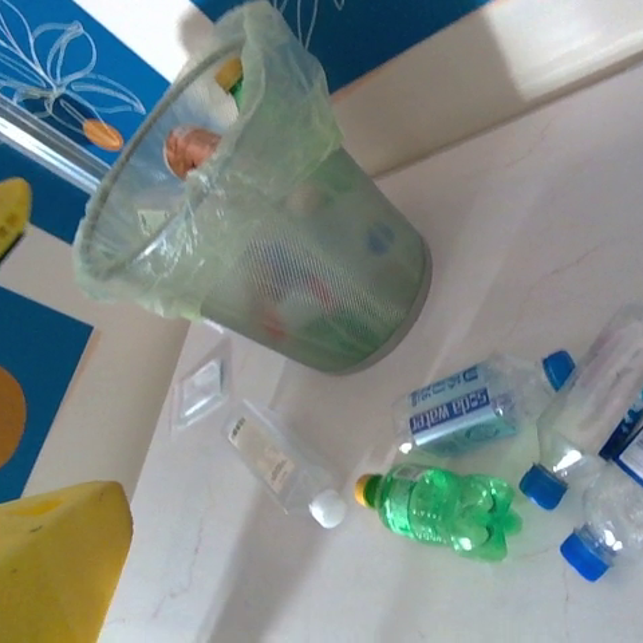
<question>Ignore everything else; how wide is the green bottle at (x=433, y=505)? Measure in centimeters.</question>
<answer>The span of the green bottle at (x=433, y=505) from edge to edge is 6cm.</answer>
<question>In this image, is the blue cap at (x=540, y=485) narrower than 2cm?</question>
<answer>no</answer>
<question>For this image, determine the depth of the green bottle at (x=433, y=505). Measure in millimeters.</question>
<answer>Seen from the camera, the green bottle at (x=433, y=505) lies at a depth of 404mm.</answer>
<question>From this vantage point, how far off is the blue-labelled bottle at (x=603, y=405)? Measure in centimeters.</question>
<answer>The distance from the camera to the blue-labelled bottle at (x=603, y=405) is 37cm.</answer>
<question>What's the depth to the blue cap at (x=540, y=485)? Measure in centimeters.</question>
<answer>The range from the camera to the blue cap at (x=540, y=485) is 38cm.</answer>
